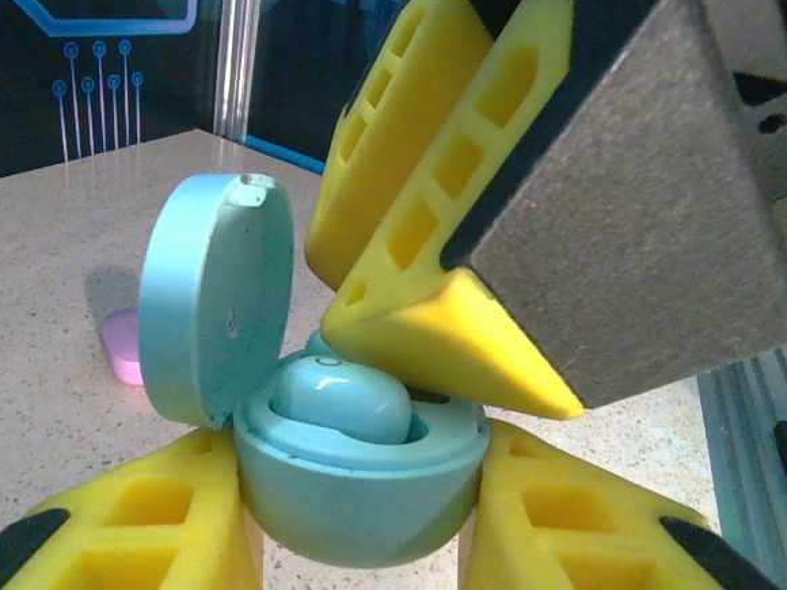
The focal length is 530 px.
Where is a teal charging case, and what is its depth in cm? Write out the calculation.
Position in the image: (360, 471)
Edge pixels: (155, 229), (441, 544)
Size in pixels = sqrt((441 - 155)^2 + (544 - 229)^2) = 425 px
Actual size: about 5.6 cm
Depth = focal length * actual size / size in pixels = 530 * 5.6 / 425 = 7.0 cm
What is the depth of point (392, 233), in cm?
7.7
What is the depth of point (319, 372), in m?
0.08
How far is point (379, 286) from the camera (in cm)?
7.5
